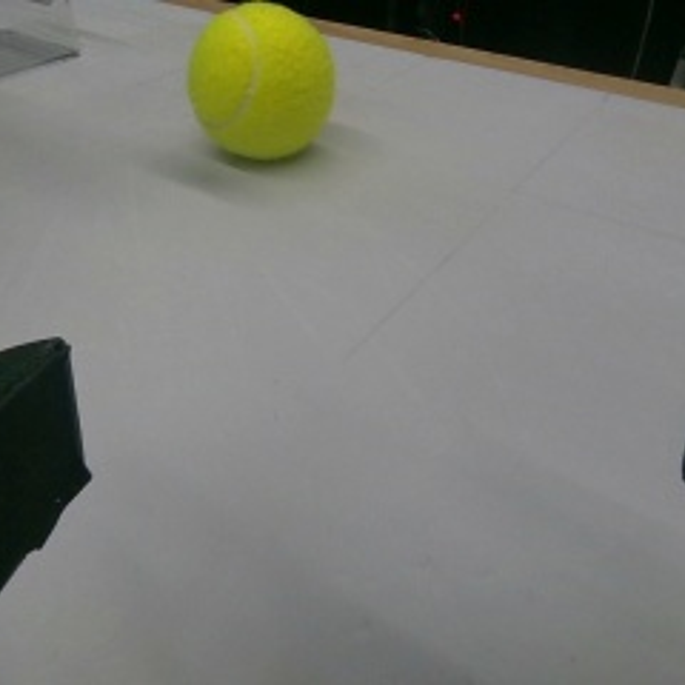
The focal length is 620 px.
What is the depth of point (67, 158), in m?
0.295
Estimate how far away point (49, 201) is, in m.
0.265
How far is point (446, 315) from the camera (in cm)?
20.8
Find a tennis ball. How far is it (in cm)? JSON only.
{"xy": [261, 64], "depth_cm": 24.9}
